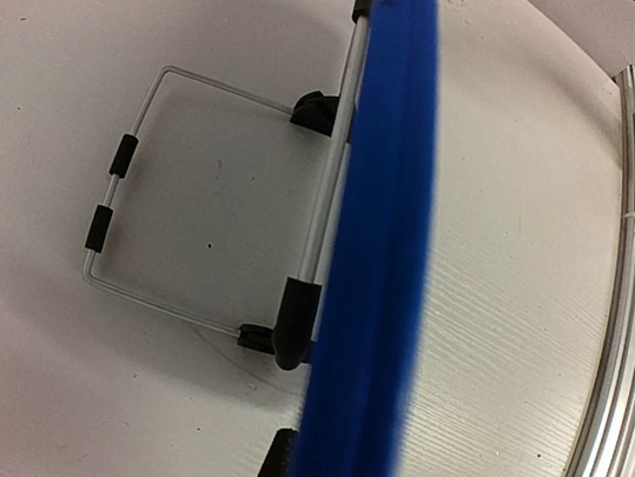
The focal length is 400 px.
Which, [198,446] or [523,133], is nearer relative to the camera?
[198,446]

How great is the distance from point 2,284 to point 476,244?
1.103 ft

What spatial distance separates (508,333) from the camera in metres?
0.28

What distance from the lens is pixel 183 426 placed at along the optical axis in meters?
0.20

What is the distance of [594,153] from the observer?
1.285 ft

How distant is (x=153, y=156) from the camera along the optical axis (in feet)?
0.81

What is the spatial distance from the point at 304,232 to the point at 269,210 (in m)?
0.03

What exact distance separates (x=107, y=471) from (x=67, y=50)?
0.987 feet

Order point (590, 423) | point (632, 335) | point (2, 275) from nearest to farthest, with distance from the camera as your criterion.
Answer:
point (2, 275) → point (590, 423) → point (632, 335)

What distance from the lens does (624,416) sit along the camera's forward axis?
0.943 ft

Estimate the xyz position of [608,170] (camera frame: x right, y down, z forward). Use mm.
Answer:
(352, -82, 393)

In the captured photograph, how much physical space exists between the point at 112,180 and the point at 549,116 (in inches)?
16.85

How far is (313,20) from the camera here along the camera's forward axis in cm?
32.0

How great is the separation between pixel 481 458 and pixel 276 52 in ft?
1.15

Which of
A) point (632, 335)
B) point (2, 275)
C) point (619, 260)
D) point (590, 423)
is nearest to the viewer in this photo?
point (2, 275)

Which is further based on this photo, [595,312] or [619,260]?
[619,260]

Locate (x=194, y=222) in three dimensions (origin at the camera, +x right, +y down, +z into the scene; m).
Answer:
(-0.076, -0.010, 0.242)

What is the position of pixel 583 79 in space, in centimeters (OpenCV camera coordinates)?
(36.8, -21.9, 44.0)

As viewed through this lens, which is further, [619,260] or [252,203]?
[619,260]

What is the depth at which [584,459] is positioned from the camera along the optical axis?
0.869 feet

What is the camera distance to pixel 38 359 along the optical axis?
190 mm

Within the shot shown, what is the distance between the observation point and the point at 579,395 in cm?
28.9

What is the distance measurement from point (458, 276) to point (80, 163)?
0.911ft
